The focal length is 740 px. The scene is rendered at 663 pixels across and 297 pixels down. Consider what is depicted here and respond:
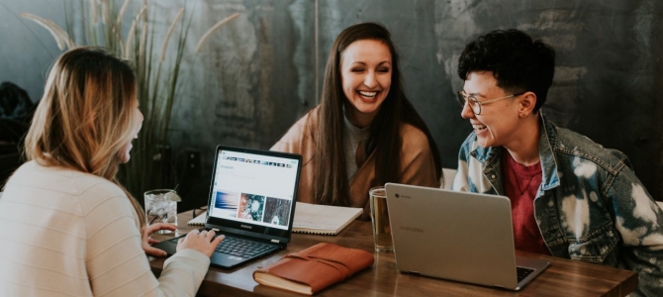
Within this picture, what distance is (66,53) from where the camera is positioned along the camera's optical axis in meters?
1.59

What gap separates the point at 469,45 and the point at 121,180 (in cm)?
209

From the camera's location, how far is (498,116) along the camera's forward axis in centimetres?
211

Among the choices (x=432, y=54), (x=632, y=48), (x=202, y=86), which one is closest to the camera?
(x=632, y=48)

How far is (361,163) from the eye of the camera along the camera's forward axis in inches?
107

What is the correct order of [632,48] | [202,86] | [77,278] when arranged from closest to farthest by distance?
[77,278] < [632,48] < [202,86]

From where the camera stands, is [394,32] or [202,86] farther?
[202,86]

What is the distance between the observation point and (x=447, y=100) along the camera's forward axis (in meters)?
3.13

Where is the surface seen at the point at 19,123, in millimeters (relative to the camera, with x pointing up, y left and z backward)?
(135, 1672, -3984)

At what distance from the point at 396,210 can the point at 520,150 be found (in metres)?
0.61

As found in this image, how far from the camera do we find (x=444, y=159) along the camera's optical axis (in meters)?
3.21

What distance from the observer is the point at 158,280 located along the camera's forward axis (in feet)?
5.43

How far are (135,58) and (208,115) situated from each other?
67cm

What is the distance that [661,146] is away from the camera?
8.76 feet

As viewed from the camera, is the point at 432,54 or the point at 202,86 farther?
the point at 202,86

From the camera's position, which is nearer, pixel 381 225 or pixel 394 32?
pixel 381 225

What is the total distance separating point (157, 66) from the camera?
4.22 metres

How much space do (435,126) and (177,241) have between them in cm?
148

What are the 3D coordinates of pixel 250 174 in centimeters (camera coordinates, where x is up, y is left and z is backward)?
(-7, 23, -210)

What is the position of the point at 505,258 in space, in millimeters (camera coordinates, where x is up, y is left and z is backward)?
(-240, -377, -1615)

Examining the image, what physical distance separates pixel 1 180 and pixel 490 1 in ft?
8.39

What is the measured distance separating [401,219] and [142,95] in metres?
2.16

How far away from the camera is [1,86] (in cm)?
426
